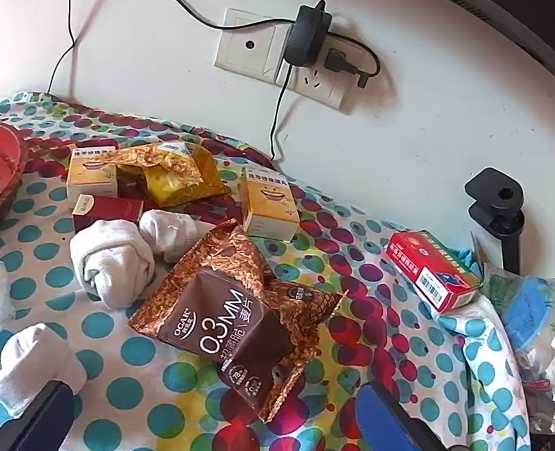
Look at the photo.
The spot at (498, 242) is more remote from the camera than the spot at (264, 345) by 8.9 inches.
From the viewpoint of this photo, the spot at (207, 54) is 16.0 inches away.
In camera coordinates, the spot at (209, 133) has a depth of 18.3 inches.
Behind the spot at (318, 389), at a greater camera distance, sits the spot at (410, 363), by 2.0 inches.
In camera coordinates, the spot at (316, 217) has a depth of 16.2 inches.
The Euclidean distance from the spot at (498, 242) to the spot at (318, 389) measures 14.7 inches.
